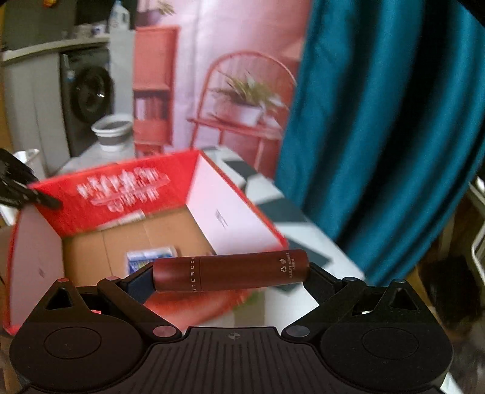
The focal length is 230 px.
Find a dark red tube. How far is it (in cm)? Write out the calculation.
Location: (230, 271)
Edges: (229, 255), (231, 290)
Size in the image = √((231 − 229)² + (290 − 255)²) = 35 px
Real size ≈ 2.0 cm
Depth = focal length × real size / size in the image = 230 × 2.0 / 35 = 13.1 cm
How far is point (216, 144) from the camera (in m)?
1.057
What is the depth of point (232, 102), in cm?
92.5
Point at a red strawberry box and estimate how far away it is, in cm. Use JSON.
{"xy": [115, 194], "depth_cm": 33.5}
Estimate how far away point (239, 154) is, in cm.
108.2
